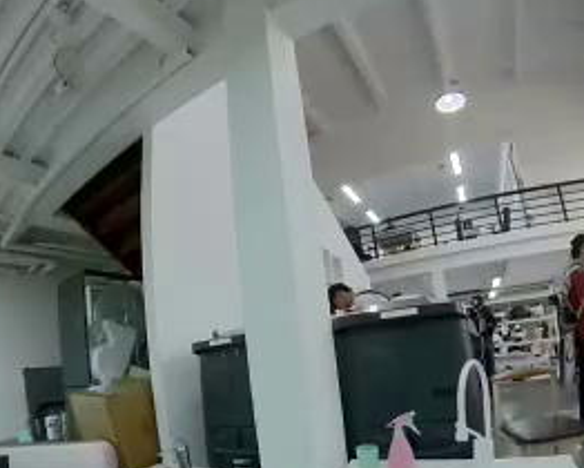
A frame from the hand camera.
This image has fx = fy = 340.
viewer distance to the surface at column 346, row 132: 6.45 m
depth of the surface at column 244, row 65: 1.42 m
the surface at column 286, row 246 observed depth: 1.08 m
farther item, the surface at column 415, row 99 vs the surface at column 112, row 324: the surface at column 415, row 99
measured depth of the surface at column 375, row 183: 6.72 m
